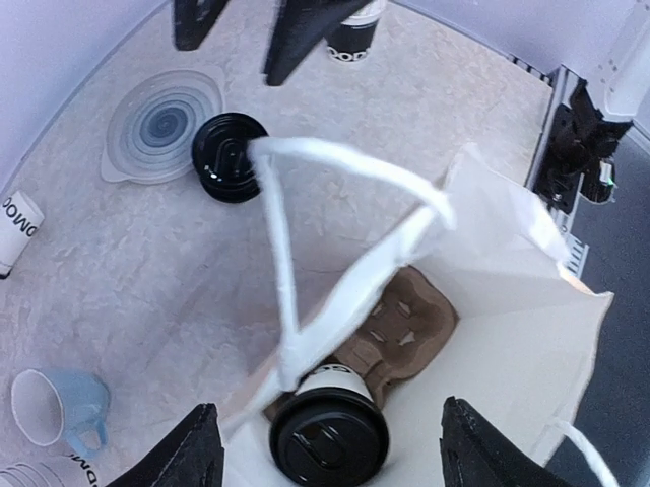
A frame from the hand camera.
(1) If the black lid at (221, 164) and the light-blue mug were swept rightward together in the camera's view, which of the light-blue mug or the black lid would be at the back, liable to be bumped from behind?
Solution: The light-blue mug
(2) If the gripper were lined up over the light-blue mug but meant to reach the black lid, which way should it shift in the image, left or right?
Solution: Right
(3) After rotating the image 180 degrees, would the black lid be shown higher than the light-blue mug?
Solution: No
